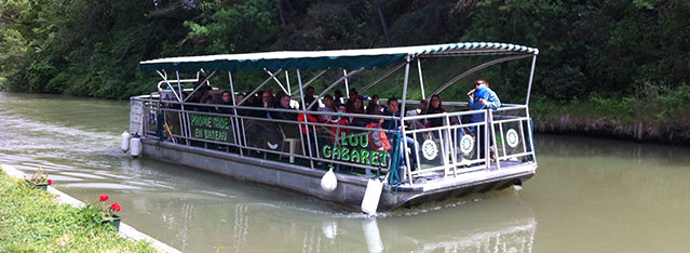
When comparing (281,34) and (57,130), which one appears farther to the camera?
(281,34)

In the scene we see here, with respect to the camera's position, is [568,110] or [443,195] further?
[568,110]

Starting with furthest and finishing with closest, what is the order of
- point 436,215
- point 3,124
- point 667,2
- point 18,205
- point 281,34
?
1. point 281,34
2. point 3,124
3. point 667,2
4. point 436,215
5. point 18,205

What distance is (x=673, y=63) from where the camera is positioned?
18.7 meters

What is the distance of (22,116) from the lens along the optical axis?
26.9 m

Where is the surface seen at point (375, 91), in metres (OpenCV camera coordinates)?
(1.37, -1.59, 28.69)

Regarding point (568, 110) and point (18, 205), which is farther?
point (568, 110)

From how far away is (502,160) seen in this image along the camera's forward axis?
10867 mm

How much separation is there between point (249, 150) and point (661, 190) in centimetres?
772

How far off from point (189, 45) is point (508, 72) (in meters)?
24.6

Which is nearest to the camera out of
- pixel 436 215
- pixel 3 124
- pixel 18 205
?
pixel 18 205

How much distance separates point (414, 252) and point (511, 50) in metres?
3.97

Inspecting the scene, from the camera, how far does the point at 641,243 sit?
8297 millimetres

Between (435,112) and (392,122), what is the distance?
1.26 metres

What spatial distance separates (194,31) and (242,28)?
274cm

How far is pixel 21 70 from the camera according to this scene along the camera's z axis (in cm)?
5494

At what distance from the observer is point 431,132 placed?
9422 millimetres

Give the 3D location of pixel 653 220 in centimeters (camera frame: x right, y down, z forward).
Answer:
(466, 141, 956)

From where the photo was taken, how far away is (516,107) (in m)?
10.5

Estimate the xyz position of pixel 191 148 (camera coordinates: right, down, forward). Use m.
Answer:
(-3.26, 0.47, 13.48)

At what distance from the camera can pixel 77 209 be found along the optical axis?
7527mm

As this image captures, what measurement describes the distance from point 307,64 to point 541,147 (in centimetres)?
987

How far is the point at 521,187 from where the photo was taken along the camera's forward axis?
11273 millimetres
